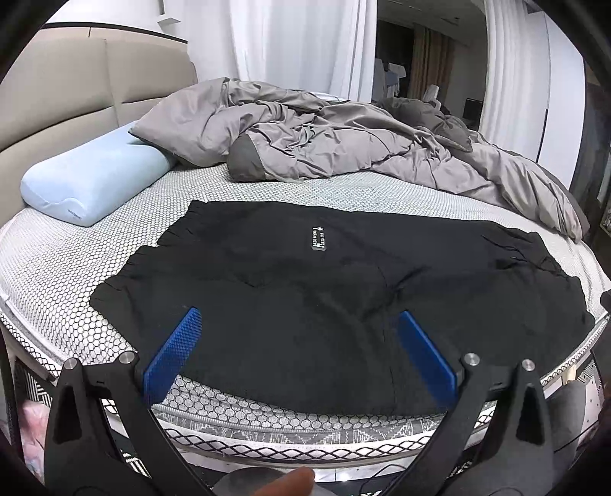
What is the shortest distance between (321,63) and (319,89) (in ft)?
0.750

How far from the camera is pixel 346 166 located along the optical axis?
70.0cm

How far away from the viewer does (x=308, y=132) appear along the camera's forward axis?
750 millimetres

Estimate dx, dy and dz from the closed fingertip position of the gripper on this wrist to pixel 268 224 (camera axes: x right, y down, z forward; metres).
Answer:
(-0.050, -0.074, 0.268)

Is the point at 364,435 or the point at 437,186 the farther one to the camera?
the point at 437,186

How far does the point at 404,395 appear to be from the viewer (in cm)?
16.3

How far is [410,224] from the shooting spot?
42.5 cm

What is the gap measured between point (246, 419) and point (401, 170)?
808 millimetres

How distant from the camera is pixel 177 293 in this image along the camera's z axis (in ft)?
0.825

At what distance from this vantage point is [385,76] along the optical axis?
2935mm

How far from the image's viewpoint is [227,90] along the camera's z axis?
0.748 meters

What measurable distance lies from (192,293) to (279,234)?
168 mm

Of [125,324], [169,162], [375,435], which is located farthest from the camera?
[169,162]

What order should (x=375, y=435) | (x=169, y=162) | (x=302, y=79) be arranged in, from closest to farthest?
(x=375, y=435) < (x=169, y=162) < (x=302, y=79)

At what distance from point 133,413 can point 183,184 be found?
63.4cm

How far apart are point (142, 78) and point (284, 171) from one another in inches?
46.90

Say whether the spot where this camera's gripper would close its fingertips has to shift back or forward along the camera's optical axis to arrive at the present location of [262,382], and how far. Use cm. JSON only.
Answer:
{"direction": "forward", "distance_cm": 4.5}

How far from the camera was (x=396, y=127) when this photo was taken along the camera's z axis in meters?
0.762

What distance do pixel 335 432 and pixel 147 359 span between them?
165 mm

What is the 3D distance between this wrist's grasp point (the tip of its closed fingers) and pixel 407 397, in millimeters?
139

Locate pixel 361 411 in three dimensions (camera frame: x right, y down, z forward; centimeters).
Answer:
(5.2, 13.4, 15.5)

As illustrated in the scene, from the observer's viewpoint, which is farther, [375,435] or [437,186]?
[437,186]

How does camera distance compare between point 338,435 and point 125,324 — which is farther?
point 125,324

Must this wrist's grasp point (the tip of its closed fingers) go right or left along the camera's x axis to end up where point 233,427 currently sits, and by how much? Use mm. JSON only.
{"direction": "left", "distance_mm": 53}

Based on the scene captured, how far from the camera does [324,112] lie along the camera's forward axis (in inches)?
32.90

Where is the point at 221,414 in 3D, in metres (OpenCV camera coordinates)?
(-0.065, 0.142, 0.157)

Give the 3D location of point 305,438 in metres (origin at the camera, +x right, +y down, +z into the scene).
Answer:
(0.006, 0.155, 0.147)
